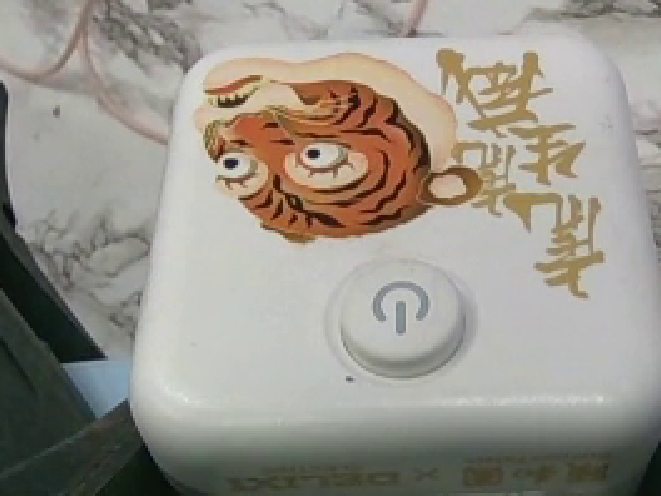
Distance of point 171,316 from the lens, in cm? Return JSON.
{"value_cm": 10.3}
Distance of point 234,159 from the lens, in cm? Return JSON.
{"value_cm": 11.3}
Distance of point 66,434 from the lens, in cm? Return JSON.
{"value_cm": 16.9}
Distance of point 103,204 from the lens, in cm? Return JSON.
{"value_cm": 38.8}
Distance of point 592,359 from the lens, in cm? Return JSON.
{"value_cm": 9.5}
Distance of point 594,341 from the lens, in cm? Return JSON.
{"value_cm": 9.6}
